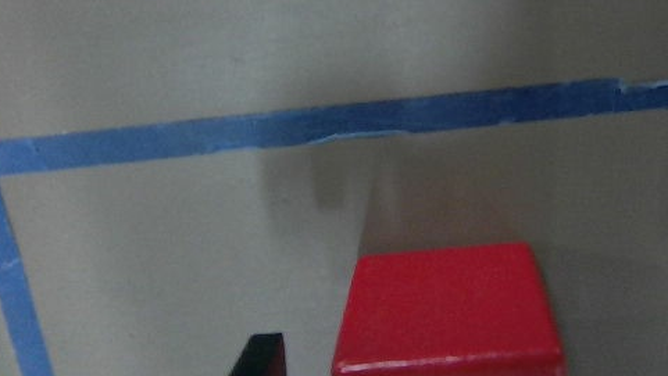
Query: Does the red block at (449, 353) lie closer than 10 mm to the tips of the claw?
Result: no
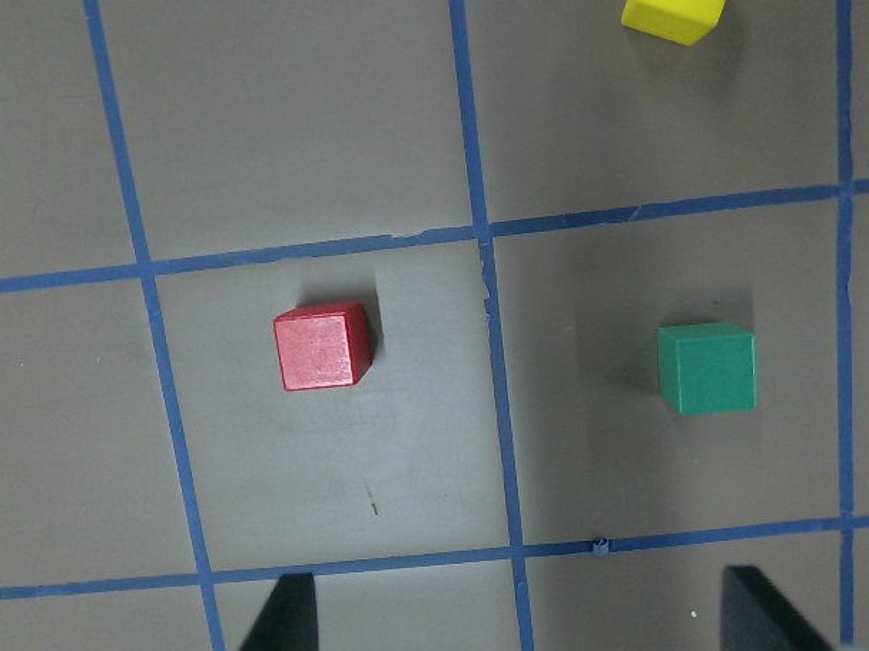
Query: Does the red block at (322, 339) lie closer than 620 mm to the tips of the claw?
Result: yes
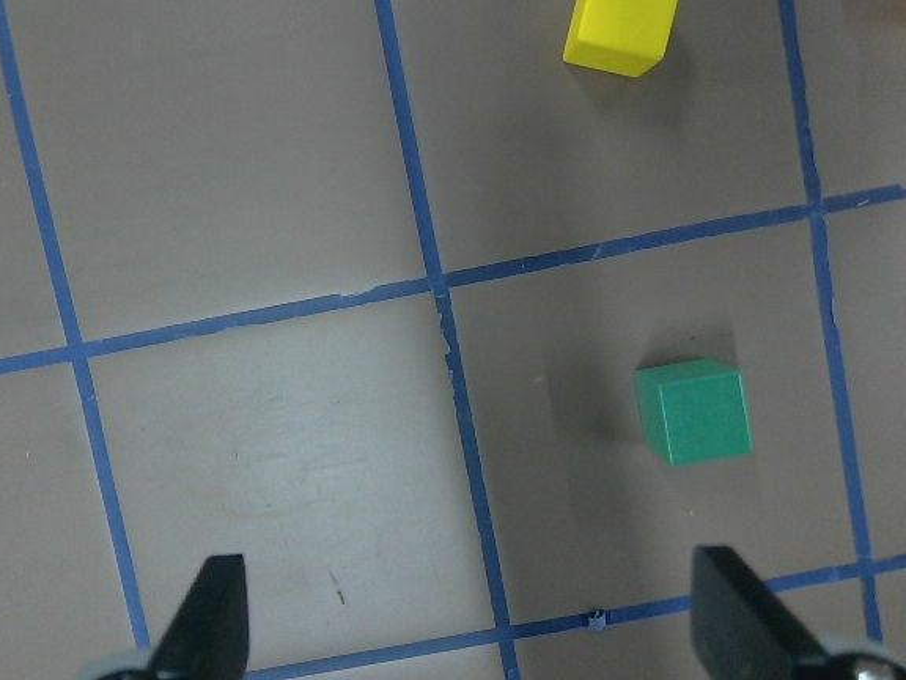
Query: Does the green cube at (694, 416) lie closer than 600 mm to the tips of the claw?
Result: yes
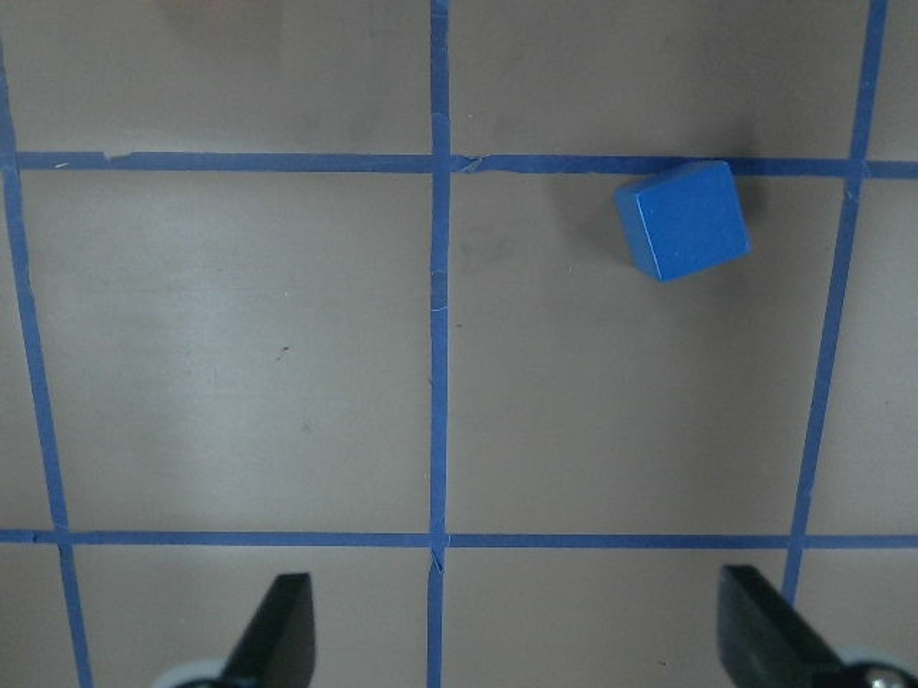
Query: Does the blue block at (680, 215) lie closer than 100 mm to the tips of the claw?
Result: no
